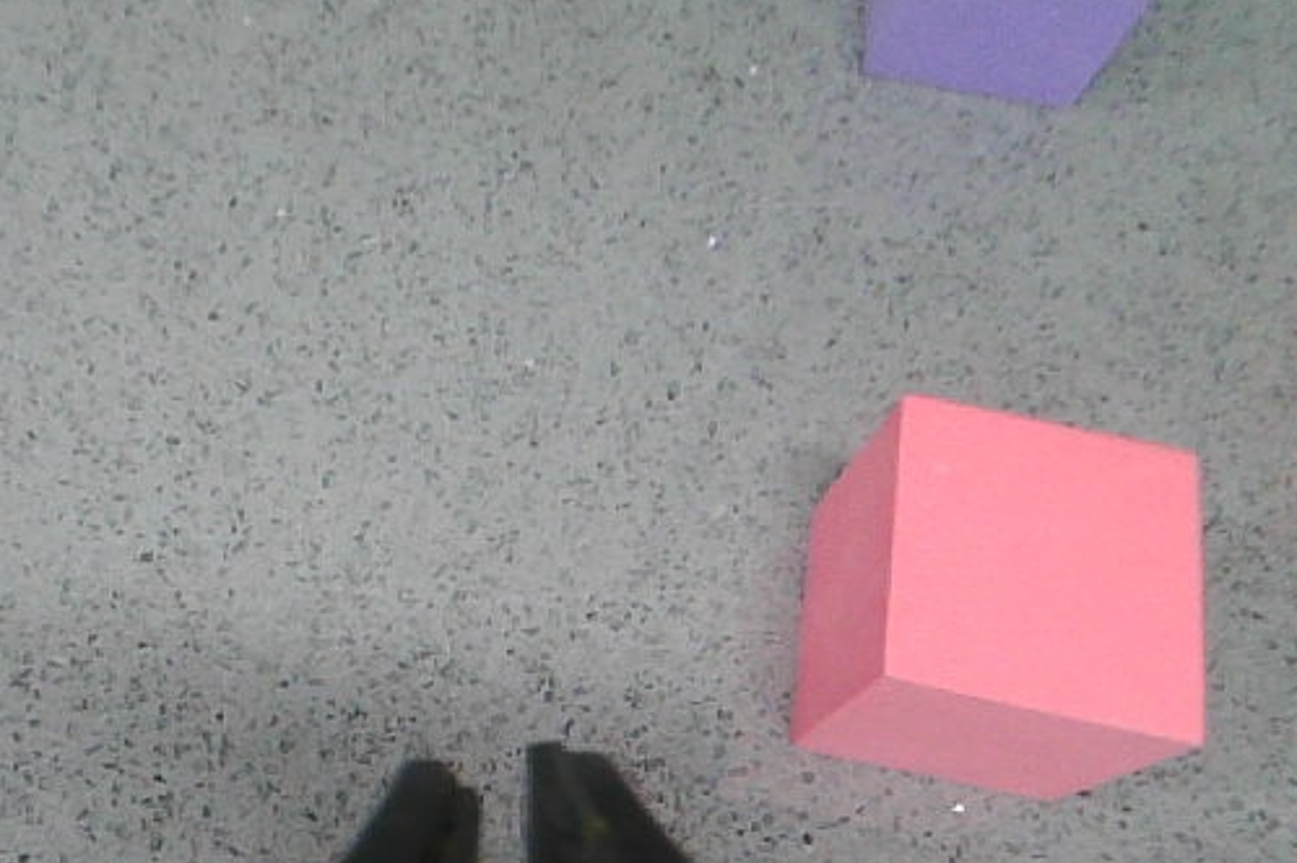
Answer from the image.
Is the pink block @ <1004, 580> under 0.03 metres wide?
Answer:
no
What vertical direction in the picture is the purple block @ <1027, 42> from the pink block @ <1004, 580>, up or down?
Answer:
up
Holding the camera still, in which sideways direction must the pink block @ <1004, 580> be moved to be centred in the image?
Answer:
left
